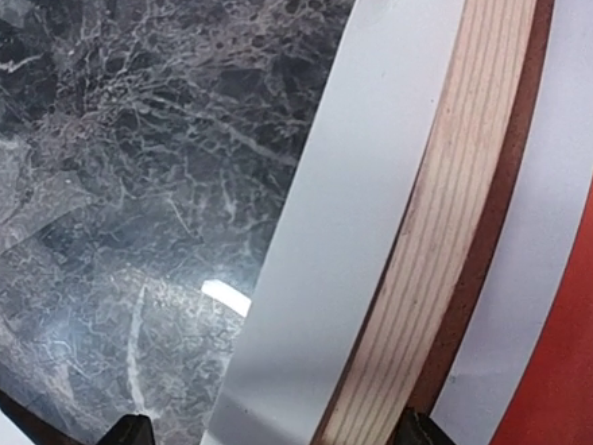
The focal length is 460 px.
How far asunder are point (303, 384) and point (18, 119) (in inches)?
5.64

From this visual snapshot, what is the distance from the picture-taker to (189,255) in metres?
0.130

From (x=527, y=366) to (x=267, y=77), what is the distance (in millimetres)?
97

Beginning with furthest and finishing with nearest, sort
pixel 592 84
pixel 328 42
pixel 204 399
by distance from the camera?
pixel 204 399 → pixel 328 42 → pixel 592 84

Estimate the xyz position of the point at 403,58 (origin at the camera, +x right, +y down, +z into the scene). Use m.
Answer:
(0.024, -0.035, 0.094)

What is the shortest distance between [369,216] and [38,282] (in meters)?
0.129

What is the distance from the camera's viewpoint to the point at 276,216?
12.0 centimetres

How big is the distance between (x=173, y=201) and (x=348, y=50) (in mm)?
66

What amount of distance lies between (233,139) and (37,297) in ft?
0.338

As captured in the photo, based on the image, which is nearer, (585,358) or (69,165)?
(585,358)

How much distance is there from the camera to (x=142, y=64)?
0.131 meters

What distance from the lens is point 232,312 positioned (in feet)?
0.416

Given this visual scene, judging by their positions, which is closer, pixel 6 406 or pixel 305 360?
pixel 305 360

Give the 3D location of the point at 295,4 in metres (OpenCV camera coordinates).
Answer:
(0.000, -0.057, 0.113)

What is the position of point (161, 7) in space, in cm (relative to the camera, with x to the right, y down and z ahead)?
(-4.1, -6.6, 12.7)

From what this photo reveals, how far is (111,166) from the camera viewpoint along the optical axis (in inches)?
5.43

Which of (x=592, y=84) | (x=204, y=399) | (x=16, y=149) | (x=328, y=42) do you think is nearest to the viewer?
(x=592, y=84)

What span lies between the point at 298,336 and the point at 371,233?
2.9 cm

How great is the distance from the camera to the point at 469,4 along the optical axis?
0.087m

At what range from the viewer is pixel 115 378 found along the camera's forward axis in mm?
145

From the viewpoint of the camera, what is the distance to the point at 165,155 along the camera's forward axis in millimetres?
130

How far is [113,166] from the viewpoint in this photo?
13.7 centimetres
